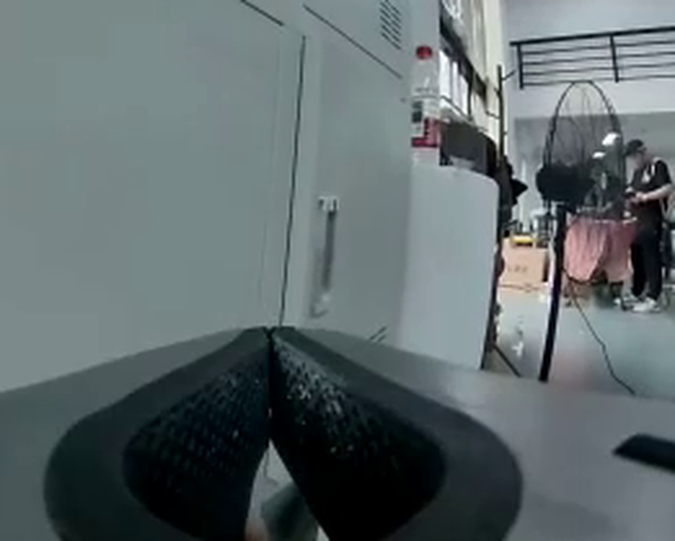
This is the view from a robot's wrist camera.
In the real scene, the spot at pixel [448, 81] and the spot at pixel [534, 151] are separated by 288.5cm, point to point.
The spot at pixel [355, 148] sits 41.7cm from the camera.
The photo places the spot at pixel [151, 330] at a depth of 23.4cm.
